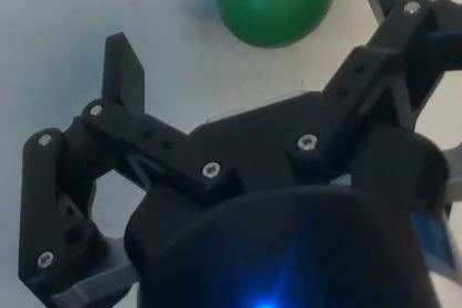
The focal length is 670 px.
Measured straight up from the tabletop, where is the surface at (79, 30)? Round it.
~0 inches

